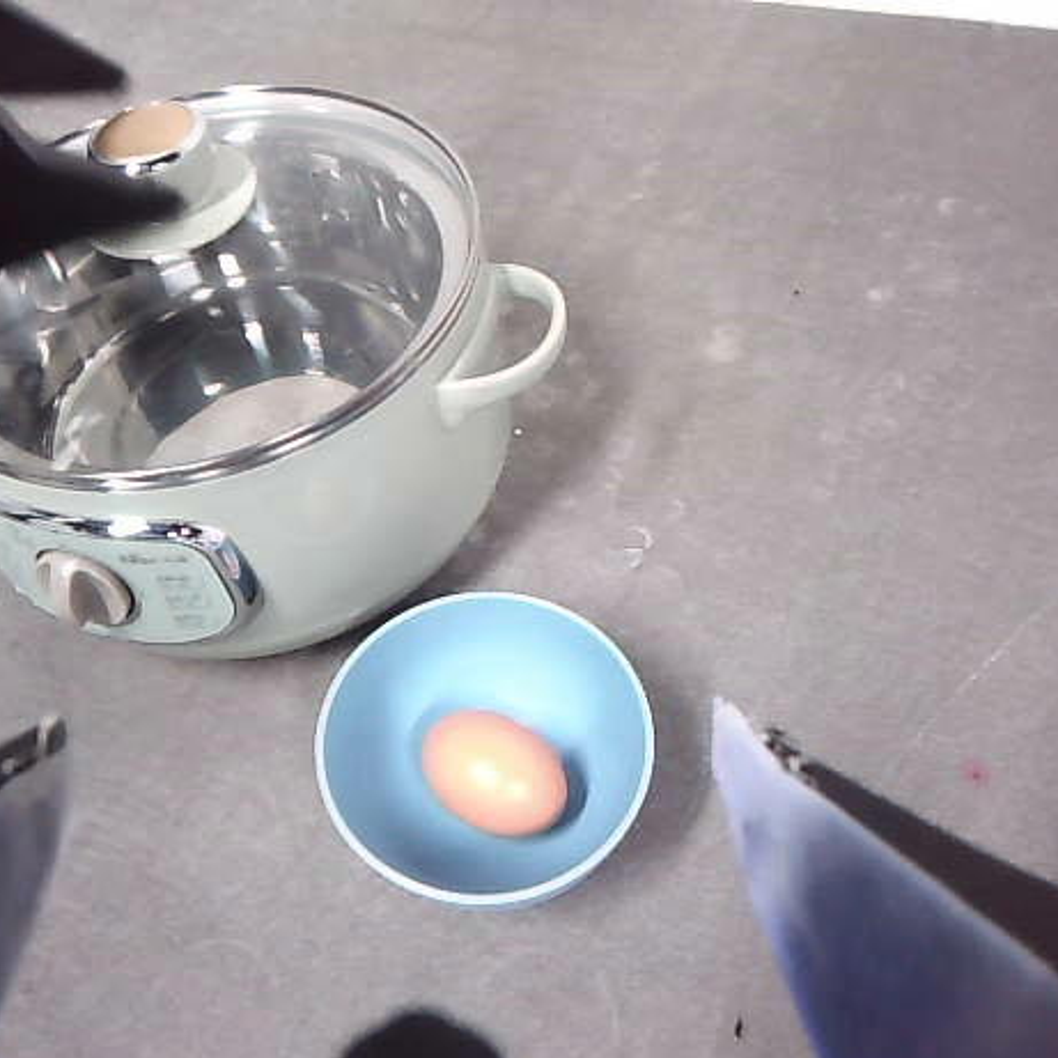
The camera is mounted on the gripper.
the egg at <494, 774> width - 5.8 cm.
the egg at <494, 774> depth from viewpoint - 37.8 cm.
